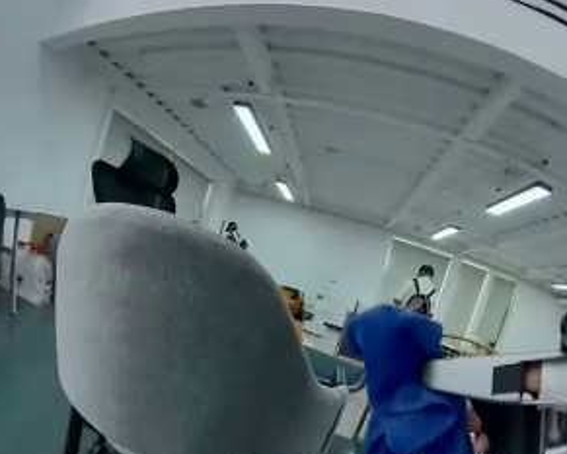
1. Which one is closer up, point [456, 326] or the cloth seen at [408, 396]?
The cloth seen at [408, 396]
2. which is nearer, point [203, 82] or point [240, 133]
Point [203, 82]
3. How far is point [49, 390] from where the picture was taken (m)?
0.91 m
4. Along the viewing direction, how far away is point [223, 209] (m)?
5.90 m
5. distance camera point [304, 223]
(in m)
5.60 m
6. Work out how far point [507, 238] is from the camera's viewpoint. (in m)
4.77 m
